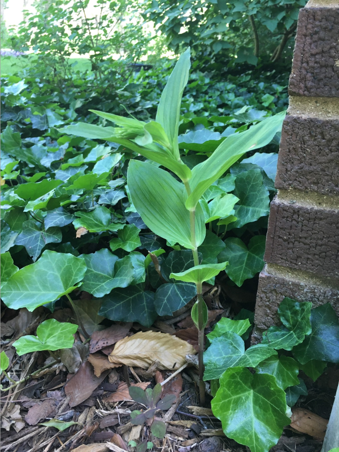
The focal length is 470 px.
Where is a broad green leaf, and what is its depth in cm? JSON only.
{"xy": [174, 100], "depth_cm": 36.2}
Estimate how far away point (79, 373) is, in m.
0.484
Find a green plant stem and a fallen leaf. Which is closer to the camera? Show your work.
Green plant stem: at (200, 305), depth ≈ 41.1 cm
Fallen leaf: at (151, 350), depth ≈ 49.0 cm
Compare the depths: 41.1 < 49.0
Closer to the camera: green plant stem
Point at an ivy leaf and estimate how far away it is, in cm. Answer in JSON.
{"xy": [232, 355], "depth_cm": 42.8}
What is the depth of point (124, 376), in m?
0.484
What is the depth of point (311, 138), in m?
0.390
